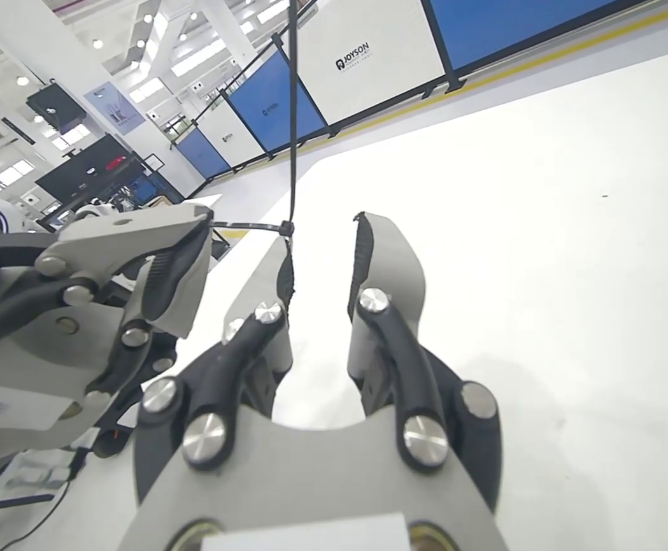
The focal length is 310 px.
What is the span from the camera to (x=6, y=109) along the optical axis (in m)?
4.20

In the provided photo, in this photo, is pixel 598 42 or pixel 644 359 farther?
pixel 598 42

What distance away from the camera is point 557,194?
24.9cm

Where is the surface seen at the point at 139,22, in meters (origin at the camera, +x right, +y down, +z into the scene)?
(-3.830, -5.003, 4.913)

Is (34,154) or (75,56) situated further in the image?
(34,154)

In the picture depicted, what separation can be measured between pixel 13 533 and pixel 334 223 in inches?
95.90

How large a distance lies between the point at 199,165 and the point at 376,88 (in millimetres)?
3755

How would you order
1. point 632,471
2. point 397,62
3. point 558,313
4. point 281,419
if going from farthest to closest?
point 397,62
point 281,419
point 558,313
point 632,471

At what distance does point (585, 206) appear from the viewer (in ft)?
0.75

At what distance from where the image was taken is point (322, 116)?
288.7 centimetres

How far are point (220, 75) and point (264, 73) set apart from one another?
3.48 m

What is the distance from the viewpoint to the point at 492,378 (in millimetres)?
191

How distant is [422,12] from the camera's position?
5.781 ft

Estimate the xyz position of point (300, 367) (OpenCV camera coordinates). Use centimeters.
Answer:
(-3.0, 8.4, 28.0)

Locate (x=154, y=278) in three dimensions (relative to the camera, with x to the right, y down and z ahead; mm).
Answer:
(-82, 1, 130)

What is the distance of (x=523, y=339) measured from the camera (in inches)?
7.67

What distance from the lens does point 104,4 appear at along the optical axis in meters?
4.36

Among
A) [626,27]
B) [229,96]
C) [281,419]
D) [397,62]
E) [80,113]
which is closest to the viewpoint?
[281,419]

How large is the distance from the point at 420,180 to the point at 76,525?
1.95m

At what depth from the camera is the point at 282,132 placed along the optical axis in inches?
133.14

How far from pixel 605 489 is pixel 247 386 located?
0.551ft

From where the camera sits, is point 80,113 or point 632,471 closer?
point 632,471

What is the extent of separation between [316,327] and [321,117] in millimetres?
3151
